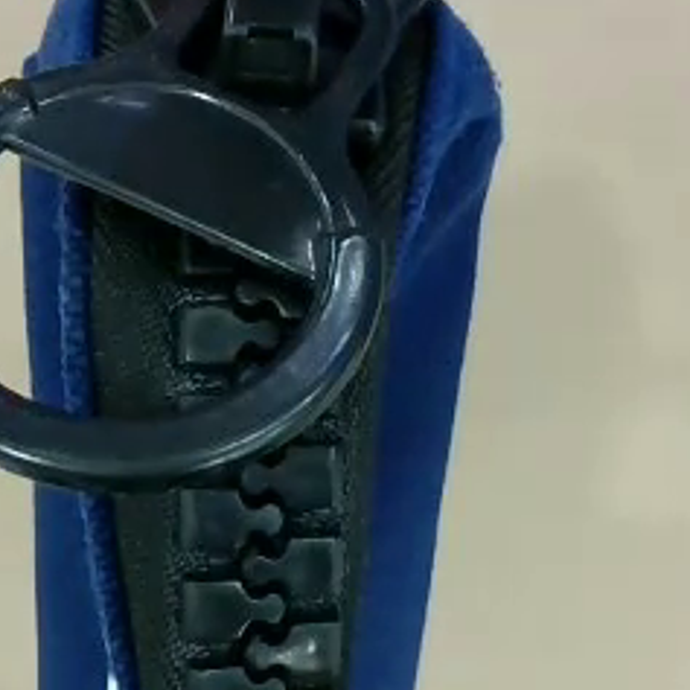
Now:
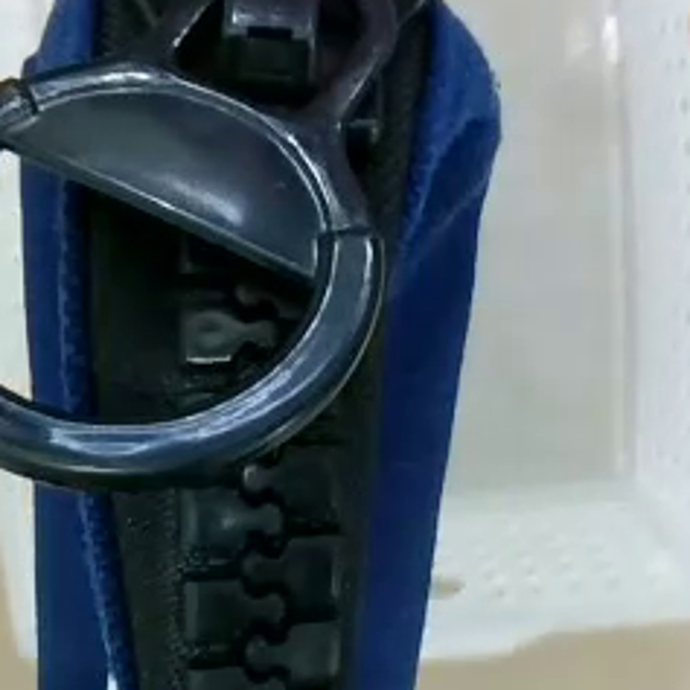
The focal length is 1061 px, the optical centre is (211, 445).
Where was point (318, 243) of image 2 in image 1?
moved
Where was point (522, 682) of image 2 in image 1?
out of view
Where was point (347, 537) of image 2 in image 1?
on the gripper
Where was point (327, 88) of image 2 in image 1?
on the gripper
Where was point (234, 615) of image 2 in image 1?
moved
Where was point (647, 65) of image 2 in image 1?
out of view
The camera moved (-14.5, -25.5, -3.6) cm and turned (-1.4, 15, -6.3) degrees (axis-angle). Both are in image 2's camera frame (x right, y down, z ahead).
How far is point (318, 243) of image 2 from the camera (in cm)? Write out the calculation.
Match in image 1: it moved, so can't triangulate
Depth ≈ 7.7 cm
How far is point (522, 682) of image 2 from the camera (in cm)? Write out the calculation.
Match in image 1: out of view, so can't triangulate
Depth ≈ 38.0 cm
